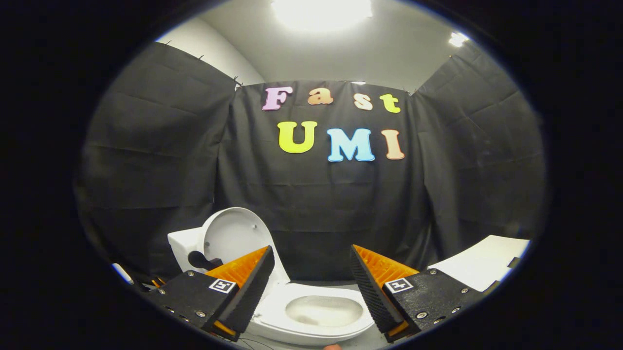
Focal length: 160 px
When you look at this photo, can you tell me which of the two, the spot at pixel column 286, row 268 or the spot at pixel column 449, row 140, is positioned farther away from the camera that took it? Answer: The spot at pixel column 286, row 268.
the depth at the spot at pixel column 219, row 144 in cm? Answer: 123.6 cm.
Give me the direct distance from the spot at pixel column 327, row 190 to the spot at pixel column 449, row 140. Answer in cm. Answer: 104.0 cm.
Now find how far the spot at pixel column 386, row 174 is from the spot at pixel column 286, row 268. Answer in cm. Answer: 118.2 cm.
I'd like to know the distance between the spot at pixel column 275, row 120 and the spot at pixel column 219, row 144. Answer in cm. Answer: 57.8 cm.
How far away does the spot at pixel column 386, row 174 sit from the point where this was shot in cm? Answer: 118.3 cm.
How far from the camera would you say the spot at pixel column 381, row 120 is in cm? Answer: 128.5 cm.
